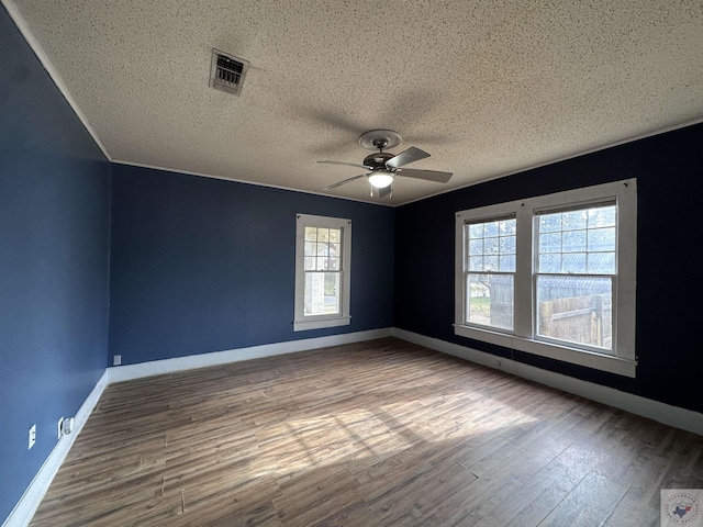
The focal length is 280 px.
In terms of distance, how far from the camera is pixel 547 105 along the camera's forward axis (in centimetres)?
209

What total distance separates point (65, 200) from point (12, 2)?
111 cm

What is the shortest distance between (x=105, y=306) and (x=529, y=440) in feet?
14.4

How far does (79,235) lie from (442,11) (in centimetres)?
295

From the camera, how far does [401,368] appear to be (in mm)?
3834

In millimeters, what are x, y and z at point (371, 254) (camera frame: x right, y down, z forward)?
(388, -178, 5371)

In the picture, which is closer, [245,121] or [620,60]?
[620,60]

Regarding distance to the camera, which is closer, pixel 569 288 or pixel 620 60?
pixel 620 60

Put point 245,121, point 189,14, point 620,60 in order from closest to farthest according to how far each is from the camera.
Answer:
point 189,14 < point 620,60 < point 245,121

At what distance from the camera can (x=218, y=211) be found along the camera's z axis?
3939mm

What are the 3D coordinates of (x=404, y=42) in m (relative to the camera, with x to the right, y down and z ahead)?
(0.28, -1.18, 1.50)

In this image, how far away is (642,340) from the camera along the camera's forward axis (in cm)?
263

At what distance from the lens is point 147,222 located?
3500 mm

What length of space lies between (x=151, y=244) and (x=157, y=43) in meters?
2.63

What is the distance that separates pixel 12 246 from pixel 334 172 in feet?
9.60

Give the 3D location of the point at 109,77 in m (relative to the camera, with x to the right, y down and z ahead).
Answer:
(-1.58, -1.21, 1.83)

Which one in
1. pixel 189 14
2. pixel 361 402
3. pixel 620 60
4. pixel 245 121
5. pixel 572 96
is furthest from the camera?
pixel 361 402

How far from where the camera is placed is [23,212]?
1.47 metres

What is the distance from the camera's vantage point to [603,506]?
1.62 metres

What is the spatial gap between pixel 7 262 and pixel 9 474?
101cm

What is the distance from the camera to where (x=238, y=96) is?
2006 millimetres

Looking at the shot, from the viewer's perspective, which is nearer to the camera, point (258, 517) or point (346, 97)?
point (258, 517)

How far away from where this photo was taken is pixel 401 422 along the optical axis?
2504 mm
